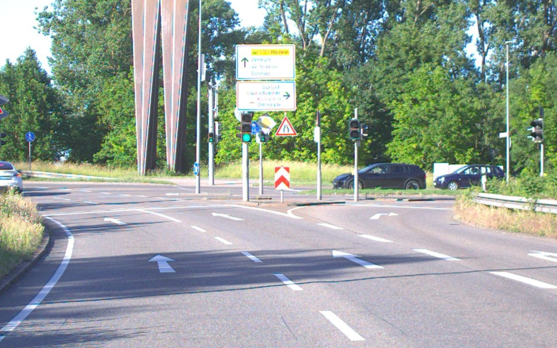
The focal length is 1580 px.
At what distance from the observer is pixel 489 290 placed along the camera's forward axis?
19272 mm

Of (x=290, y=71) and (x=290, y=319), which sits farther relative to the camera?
(x=290, y=71)

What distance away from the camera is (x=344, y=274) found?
22.3 metres

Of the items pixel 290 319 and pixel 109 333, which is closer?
pixel 109 333

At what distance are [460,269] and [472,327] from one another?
26.1 ft

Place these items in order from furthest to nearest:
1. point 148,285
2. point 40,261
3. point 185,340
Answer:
point 40,261 > point 148,285 > point 185,340

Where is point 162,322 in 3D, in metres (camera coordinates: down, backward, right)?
(1.47, -15.69, -1.16)

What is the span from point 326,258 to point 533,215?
38.5ft

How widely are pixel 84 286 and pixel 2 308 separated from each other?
2.96 meters

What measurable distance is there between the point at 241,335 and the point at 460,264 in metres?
10.1

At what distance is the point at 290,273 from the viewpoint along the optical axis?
22.4 m

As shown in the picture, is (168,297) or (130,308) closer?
(130,308)

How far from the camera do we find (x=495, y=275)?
21824 mm

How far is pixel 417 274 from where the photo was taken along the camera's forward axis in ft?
72.5

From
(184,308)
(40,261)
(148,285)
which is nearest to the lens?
(184,308)

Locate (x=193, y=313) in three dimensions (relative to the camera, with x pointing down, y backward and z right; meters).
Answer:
(1.46, -16.53, -0.89)

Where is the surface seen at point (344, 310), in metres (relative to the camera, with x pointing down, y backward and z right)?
(1.43, -16.71, 0.70)

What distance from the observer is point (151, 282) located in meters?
21.1

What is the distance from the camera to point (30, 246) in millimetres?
26753

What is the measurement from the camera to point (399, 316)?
16162 millimetres

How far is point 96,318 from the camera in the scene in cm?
1621

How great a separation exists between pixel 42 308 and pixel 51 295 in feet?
4.40

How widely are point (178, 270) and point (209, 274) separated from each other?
3.72ft
